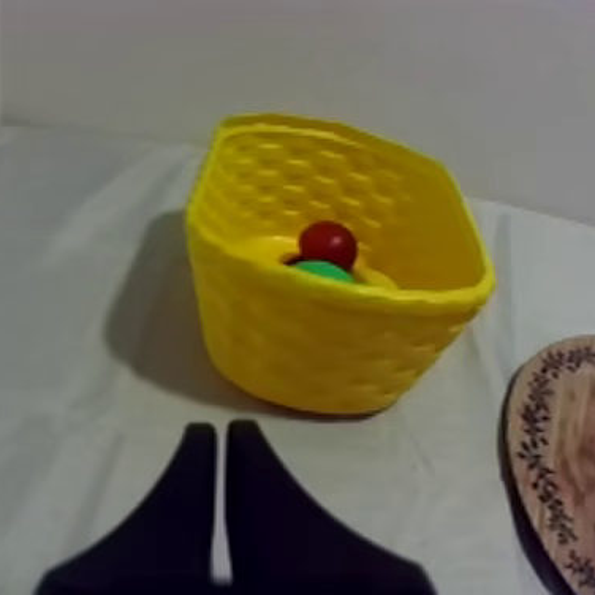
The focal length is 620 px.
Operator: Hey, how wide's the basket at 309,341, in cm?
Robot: It's about 15.8 cm across.
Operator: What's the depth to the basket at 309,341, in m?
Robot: Approximately 0.308 m.
